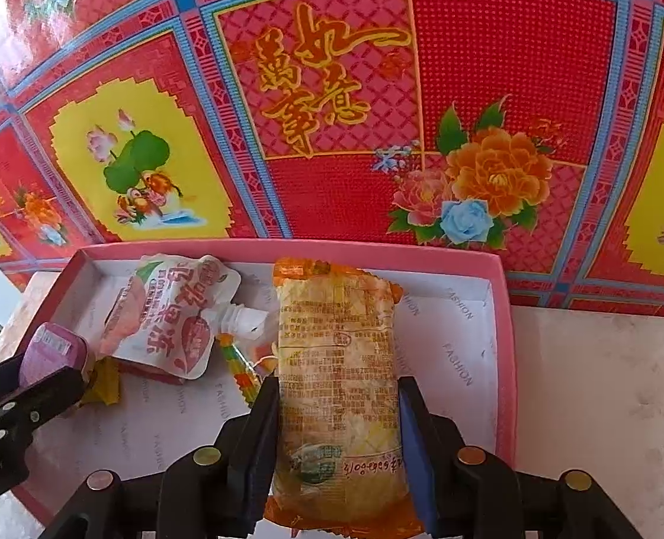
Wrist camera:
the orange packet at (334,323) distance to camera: 12 centimetres
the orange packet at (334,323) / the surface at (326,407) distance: 3 centimetres
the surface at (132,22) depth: 10 centimetres
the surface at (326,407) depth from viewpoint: 10 centimetres
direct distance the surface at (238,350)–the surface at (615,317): 19 centimetres
